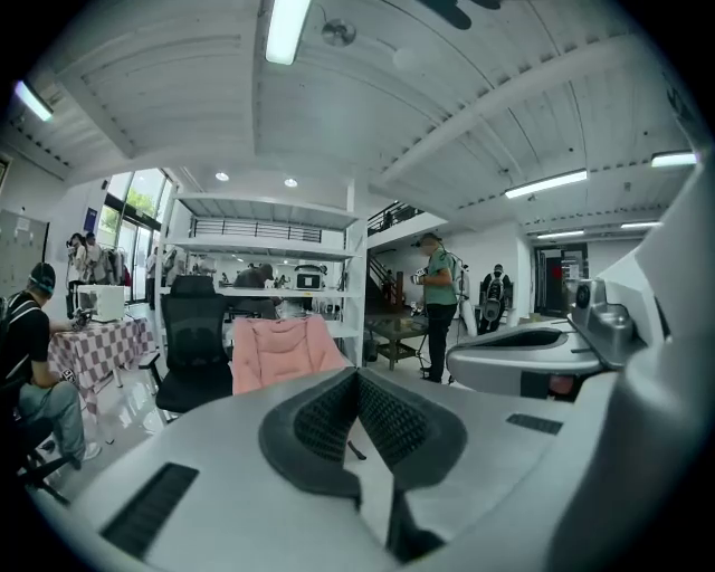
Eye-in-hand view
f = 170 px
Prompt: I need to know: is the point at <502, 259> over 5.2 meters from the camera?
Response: No.

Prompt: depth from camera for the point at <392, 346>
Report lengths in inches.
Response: About 64.4 inches.

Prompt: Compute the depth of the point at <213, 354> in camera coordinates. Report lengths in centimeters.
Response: About 103.7 centimeters.

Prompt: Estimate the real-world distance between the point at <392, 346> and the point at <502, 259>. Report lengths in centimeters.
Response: About 397.4 centimeters.

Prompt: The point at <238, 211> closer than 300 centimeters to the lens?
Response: Yes.

